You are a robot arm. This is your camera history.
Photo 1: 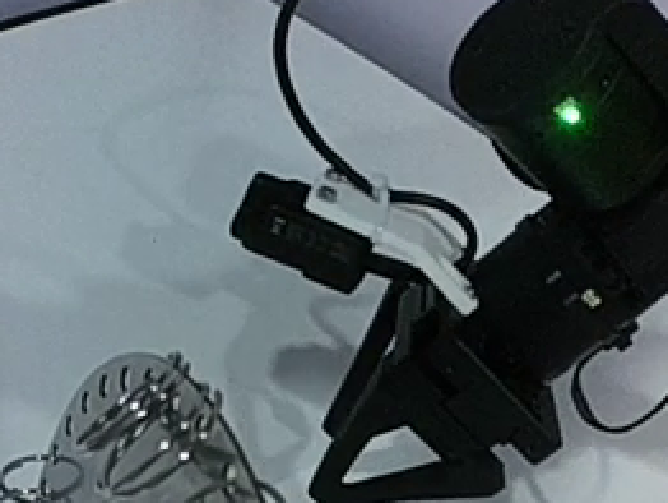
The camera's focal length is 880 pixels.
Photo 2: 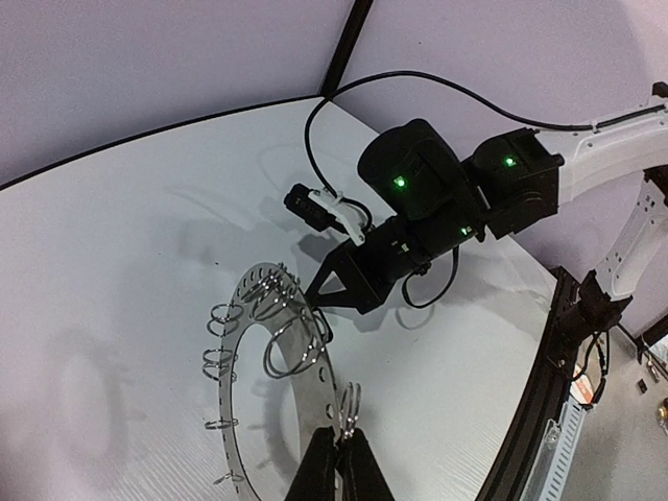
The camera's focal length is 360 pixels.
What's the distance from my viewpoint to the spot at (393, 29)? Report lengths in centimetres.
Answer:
70.3
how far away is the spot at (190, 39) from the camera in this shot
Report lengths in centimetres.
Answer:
49.6
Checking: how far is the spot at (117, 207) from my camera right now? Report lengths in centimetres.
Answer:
41.8
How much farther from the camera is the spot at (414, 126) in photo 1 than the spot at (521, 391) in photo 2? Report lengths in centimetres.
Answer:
32.7
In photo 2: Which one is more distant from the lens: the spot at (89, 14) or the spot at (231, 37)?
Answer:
spot at (231, 37)
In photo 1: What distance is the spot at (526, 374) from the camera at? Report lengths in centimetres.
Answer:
32.9
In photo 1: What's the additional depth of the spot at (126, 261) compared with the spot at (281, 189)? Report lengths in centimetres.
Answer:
18.9
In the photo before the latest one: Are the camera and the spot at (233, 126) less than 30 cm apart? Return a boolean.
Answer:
False
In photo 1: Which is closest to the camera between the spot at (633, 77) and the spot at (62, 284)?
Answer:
spot at (633, 77)
